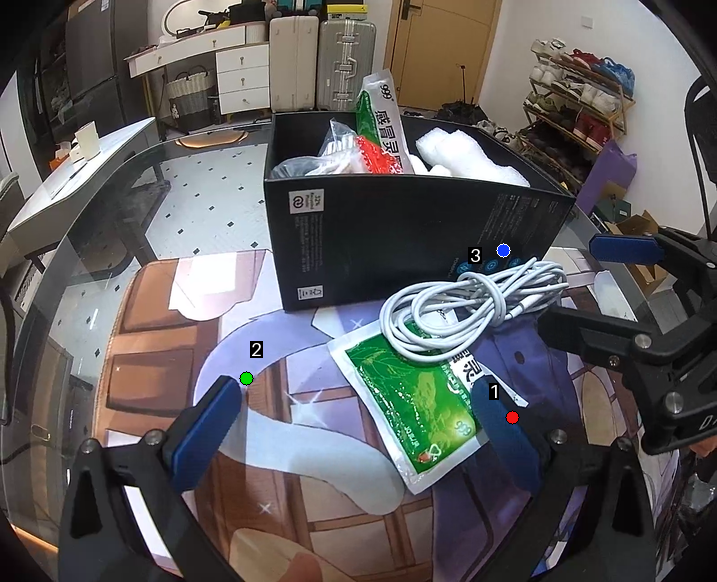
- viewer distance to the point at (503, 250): 14.8 cm
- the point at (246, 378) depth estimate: 11.9 cm
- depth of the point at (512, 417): 7.4 cm
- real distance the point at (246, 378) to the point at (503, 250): 15.9 cm
